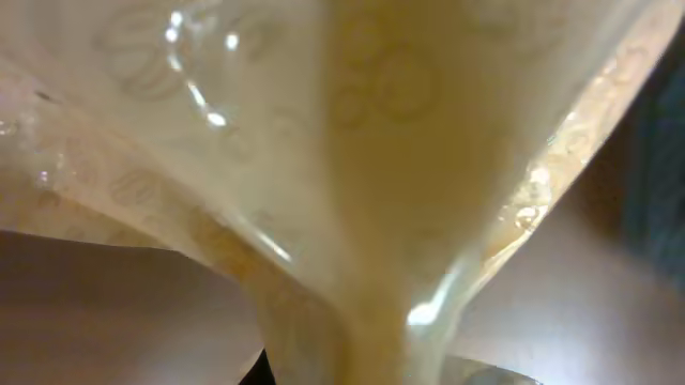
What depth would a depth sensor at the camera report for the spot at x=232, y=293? 0.329 m
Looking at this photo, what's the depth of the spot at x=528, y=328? 0.348 m
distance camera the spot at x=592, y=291 0.352 m
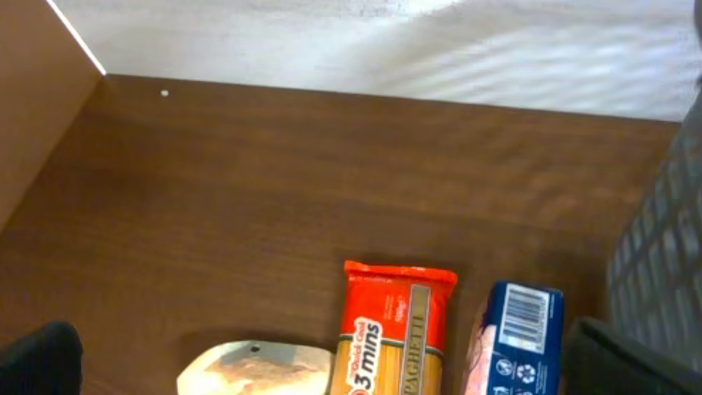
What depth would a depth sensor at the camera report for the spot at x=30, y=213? 0.535 m
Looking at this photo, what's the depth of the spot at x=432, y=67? 0.509 m
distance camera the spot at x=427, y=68 0.513 m
